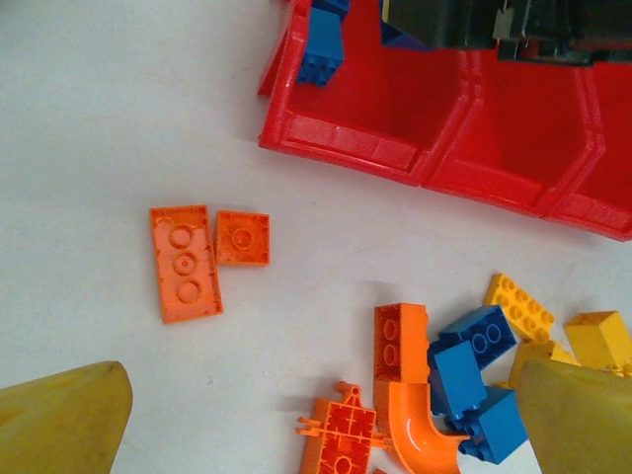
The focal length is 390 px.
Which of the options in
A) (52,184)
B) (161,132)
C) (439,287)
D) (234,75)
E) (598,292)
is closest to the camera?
(52,184)

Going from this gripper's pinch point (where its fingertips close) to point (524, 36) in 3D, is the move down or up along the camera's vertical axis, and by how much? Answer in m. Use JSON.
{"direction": "up", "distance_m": 0.105}

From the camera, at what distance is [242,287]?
0.236 meters

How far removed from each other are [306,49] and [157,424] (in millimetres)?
242

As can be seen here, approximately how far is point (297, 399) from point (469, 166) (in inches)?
7.71

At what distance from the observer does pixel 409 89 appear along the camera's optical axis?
29.5 centimetres

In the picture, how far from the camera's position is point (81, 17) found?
23.7 cm

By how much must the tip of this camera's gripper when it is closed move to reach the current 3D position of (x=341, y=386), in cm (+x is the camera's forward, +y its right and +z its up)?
(14.4, 1.3, -5.7)

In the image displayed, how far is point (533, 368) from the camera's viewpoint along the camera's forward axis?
0.280 feet

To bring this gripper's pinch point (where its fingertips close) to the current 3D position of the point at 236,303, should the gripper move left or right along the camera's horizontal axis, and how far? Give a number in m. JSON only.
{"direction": "left", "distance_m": 0.049}

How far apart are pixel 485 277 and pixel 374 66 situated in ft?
0.647

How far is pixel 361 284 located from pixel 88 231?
0.560 feet

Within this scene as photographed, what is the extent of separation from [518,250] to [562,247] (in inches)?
2.38

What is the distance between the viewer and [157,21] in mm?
257

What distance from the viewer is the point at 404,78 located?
304 millimetres

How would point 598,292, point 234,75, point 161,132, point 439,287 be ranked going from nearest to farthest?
point 161,132 → point 234,75 → point 439,287 → point 598,292

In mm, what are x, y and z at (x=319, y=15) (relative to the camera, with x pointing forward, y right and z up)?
(269, 2, 154)

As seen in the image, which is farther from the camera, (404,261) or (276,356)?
(404,261)

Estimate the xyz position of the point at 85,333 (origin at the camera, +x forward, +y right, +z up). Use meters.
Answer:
(0.198, -0.119, -0.050)

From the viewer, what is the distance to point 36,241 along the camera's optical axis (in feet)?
0.653

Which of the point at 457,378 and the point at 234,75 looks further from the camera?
the point at 234,75

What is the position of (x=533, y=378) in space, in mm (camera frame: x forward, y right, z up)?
(85, 48, -32)

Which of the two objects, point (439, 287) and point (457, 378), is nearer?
point (457, 378)

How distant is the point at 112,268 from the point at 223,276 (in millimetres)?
61

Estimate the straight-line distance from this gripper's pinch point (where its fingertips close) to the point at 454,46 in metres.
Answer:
0.142

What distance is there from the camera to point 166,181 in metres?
0.233

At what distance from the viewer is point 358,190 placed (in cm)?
28.8
